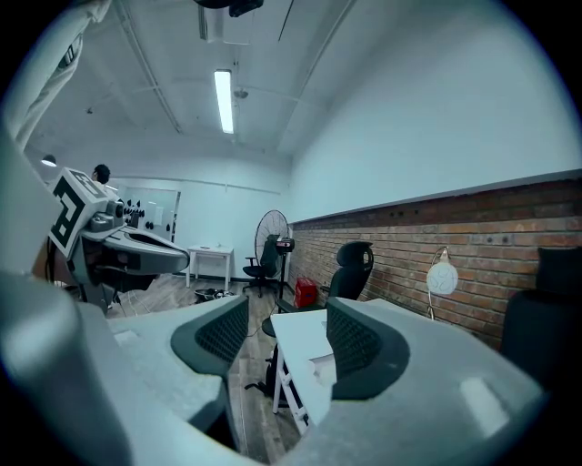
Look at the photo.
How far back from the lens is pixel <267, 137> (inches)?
106.1 inches
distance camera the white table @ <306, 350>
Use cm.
40.7 centimeters
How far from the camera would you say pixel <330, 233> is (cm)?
168.7 centimeters
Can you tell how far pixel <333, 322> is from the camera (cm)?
8.4 centimeters
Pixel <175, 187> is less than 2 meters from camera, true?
no
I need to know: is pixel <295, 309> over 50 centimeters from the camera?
yes
